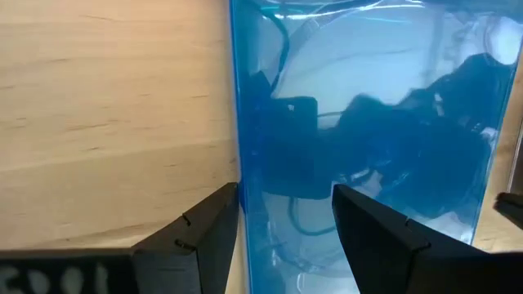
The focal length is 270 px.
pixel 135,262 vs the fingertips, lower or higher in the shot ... lower
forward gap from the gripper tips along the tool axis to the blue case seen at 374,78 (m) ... 0.020
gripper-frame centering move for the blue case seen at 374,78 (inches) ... 1.5 to the right; 1.8 up
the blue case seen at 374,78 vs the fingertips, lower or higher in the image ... higher
